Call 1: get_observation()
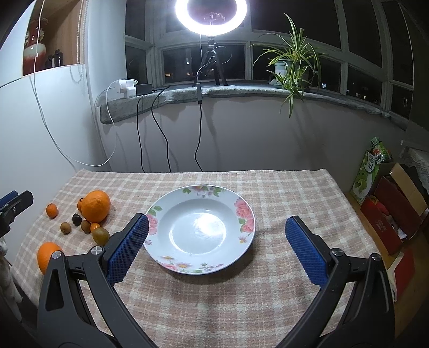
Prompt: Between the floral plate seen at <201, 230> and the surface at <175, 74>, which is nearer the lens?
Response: the floral plate seen at <201, 230>

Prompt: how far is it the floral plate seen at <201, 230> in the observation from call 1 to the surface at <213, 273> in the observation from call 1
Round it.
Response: 8 centimetres

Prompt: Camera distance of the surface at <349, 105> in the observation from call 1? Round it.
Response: 44 centimetres

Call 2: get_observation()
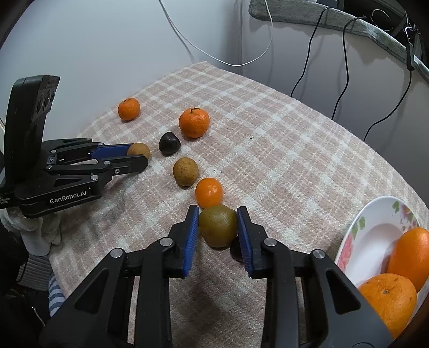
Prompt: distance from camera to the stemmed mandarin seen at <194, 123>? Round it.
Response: 18 centimetres

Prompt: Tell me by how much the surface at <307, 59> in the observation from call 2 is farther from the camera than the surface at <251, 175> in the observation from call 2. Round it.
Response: 11 centimetres

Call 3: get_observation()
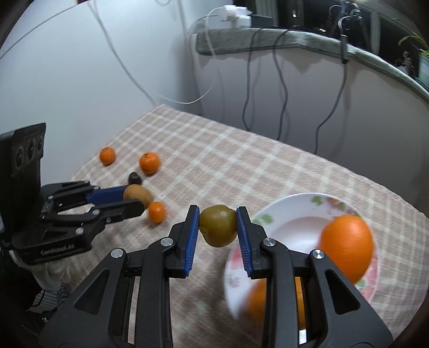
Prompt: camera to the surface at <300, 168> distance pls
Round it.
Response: 24 centimetres

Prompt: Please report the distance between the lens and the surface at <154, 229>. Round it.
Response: 20 centimetres

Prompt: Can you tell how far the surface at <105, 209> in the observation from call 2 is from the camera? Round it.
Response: 15 centimetres

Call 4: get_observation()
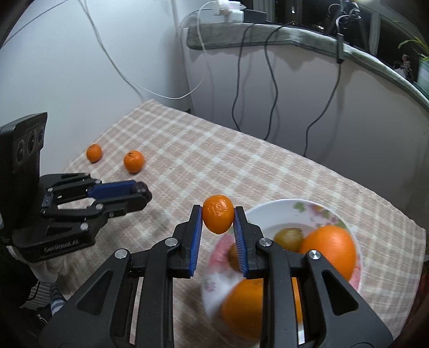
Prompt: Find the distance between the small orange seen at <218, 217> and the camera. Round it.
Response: 11 centimetres

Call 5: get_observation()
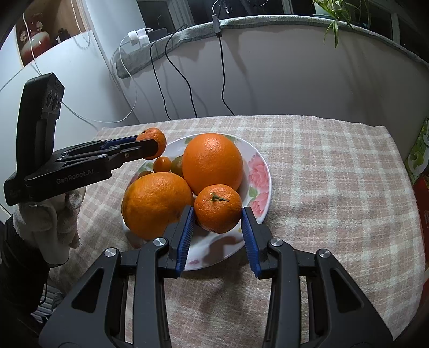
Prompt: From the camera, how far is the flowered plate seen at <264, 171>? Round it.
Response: 17 centimetres

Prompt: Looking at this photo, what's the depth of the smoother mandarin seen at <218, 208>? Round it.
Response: 11 centimetres

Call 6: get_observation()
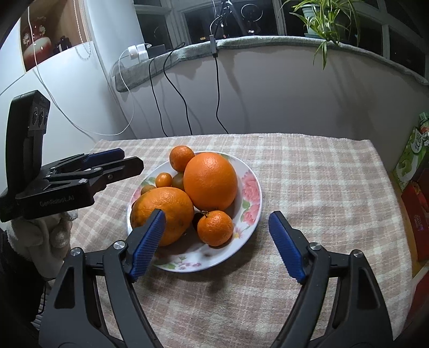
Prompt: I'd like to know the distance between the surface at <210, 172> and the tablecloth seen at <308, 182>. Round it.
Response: 15 centimetres

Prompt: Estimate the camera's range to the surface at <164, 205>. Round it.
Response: 15 centimetres

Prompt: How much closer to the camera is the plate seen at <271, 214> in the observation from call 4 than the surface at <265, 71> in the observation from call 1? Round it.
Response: 88 centimetres

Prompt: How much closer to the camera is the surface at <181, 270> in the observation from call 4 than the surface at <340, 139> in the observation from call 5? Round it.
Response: 14 centimetres

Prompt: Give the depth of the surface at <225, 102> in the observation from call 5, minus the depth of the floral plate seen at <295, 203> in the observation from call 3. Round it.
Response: 31 centimetres

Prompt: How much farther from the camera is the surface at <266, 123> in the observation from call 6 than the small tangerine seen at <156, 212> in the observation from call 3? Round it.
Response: 29 centimetres

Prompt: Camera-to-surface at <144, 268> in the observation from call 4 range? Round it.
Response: 6 centimetres

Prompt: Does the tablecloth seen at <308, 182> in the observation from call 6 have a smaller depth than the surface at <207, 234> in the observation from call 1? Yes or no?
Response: yes

